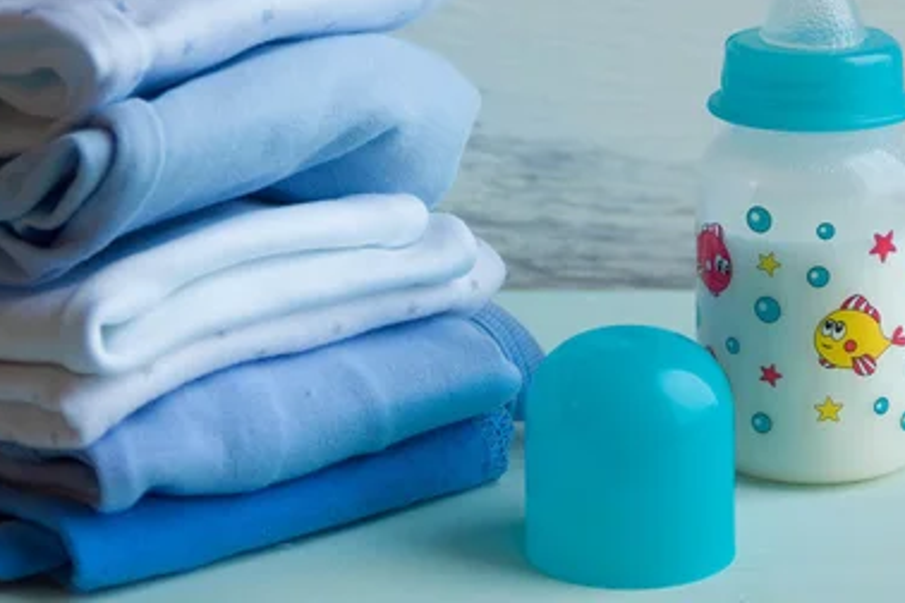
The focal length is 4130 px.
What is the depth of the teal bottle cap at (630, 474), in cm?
88.6
